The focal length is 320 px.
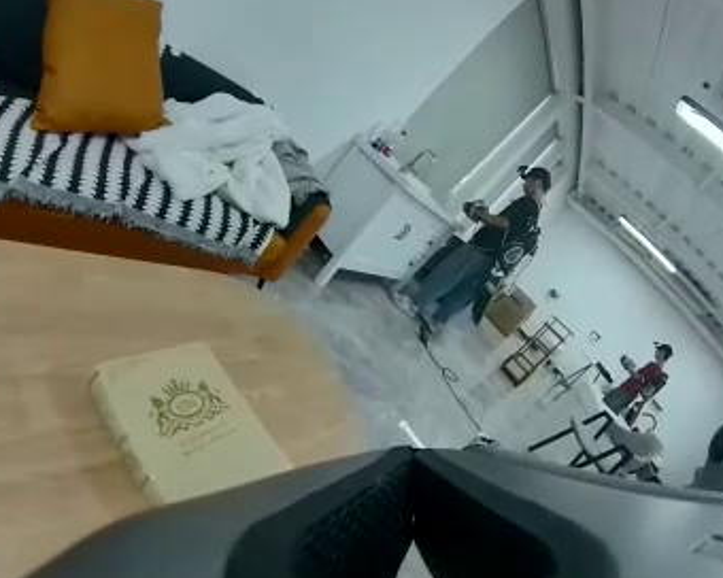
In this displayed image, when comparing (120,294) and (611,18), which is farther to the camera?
(611,18)

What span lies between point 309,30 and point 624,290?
180.13 inches

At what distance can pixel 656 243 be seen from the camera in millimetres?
3261

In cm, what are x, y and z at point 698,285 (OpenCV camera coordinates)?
(456.8, -4.8, 301.8)

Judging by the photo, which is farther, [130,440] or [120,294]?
[120,294]

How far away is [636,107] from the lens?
2.180 m

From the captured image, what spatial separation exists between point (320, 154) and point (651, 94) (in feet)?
9.439

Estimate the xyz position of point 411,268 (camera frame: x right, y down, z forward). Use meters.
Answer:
(0.379, -0.157, 2.446)

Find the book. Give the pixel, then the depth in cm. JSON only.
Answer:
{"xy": [181, 419], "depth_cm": 32.9}

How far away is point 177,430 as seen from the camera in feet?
1.038

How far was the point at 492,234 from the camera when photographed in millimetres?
2145

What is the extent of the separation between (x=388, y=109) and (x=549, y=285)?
346.2 centimetres

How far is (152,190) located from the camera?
79.2cm

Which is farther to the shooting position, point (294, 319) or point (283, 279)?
point (283, 279)

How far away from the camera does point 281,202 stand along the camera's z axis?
1.090 meters

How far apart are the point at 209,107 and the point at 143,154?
29.8 cm

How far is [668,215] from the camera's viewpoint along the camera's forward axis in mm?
2986

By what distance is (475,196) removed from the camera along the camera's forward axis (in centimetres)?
309.1
